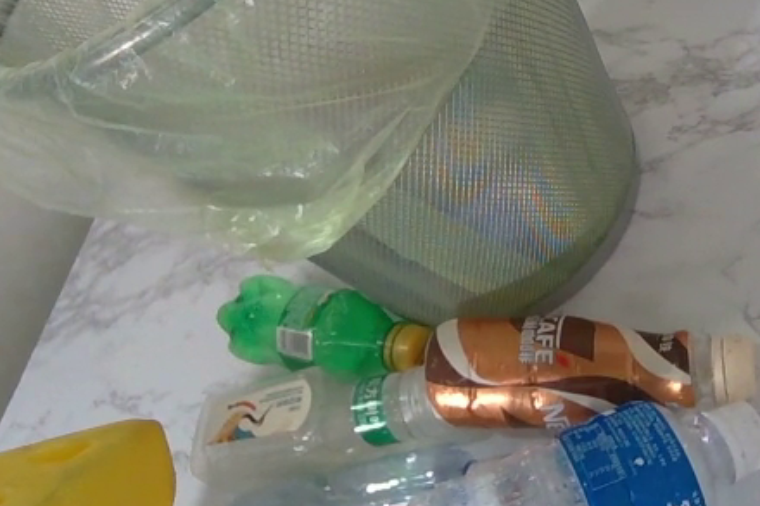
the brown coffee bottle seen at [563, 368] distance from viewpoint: 333 millimetres
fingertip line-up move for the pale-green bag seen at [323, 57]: Left: 56 millimetres / up: 18 millimetres
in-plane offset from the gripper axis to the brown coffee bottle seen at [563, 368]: Right: 40 millimetres / down: 142 millimetres
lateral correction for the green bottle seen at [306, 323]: Left
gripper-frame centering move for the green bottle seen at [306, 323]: Left: 111 millimetres / down: 180 millimetres
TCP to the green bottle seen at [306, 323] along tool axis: 288 millimetres
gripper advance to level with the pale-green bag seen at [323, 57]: 166 millimetres
